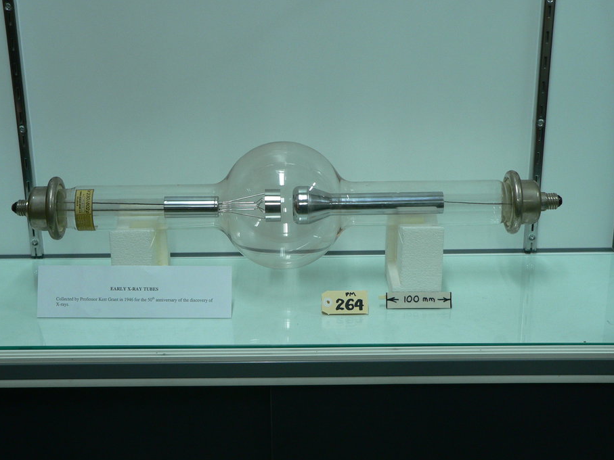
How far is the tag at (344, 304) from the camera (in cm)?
153.9
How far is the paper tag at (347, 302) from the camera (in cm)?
153.9
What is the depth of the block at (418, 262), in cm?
159.8
